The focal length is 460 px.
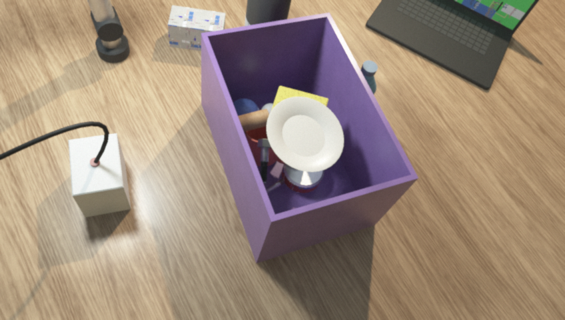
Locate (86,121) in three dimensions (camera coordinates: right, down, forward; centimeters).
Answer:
(-40.9, -8.2, 96.0)

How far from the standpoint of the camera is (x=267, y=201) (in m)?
0.695

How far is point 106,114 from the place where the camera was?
0.975 m

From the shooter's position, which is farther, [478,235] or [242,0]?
[242,0]

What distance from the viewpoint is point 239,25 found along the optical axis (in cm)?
115.4

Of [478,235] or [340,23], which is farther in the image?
[340,23]

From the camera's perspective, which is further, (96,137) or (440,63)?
(440,63)

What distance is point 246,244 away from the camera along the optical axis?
2.906 feet

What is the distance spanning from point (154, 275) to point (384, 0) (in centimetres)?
93.3

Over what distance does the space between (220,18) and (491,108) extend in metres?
0.700

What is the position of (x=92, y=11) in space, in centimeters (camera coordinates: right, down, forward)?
(-38.5, -30.0, 92.9)

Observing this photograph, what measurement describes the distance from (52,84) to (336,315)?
0.760 meters

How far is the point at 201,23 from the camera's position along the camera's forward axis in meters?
1.041

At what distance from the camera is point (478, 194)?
1022 millimetres

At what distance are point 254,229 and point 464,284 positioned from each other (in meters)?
0.443

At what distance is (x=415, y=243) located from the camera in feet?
3.089

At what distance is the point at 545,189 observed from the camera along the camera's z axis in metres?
1.056
